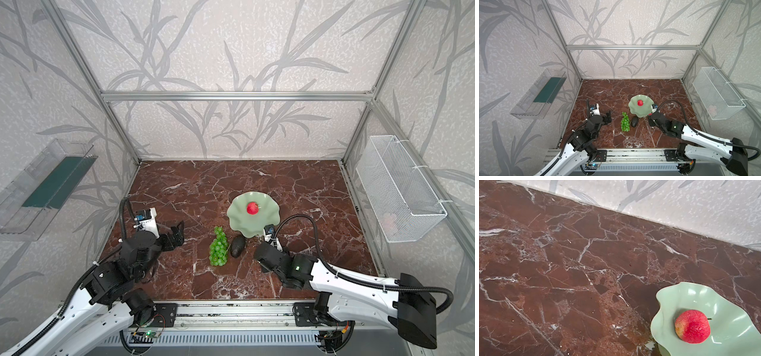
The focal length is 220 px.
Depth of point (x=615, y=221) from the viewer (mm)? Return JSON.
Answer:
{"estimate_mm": 604}
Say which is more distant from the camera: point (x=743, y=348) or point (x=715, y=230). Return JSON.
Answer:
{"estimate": "point (x=715, y=230)"}
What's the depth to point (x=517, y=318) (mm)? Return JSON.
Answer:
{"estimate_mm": 314}
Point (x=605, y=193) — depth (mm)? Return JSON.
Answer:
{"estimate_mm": 637}
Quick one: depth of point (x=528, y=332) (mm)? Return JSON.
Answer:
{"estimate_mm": 309}
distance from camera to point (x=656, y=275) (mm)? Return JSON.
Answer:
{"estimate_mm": 534}
